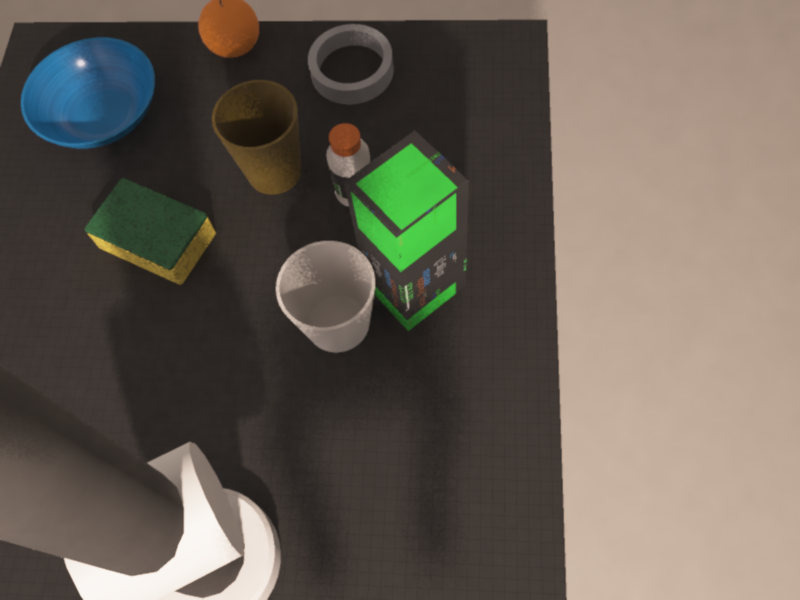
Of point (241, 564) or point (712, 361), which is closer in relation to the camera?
point (241, 564)

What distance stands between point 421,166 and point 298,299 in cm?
20.0

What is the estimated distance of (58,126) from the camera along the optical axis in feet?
3.017

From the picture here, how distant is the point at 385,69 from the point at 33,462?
669mm

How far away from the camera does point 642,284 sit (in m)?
1.666

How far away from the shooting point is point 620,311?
64.74 inches

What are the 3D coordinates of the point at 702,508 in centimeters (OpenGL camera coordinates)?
(54.4, -37.5, -147.5)

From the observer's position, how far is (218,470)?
755 mm

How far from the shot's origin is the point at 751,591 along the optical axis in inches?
55.58

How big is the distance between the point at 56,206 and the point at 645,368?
1.127 m

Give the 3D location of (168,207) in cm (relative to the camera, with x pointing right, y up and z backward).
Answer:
(-23.5, 9.4, -83.3)

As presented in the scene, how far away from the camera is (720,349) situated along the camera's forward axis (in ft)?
5.244

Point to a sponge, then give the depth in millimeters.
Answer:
[151,230], 823 millimeters

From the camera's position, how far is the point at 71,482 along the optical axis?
37.6 centimetres

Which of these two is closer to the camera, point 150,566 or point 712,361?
point 150,566

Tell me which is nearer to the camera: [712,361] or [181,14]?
[712,361]

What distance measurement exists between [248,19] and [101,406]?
17.81 inches

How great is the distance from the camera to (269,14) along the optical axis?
203.3cm

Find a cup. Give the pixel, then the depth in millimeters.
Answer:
(260, 125), 866 millimeters
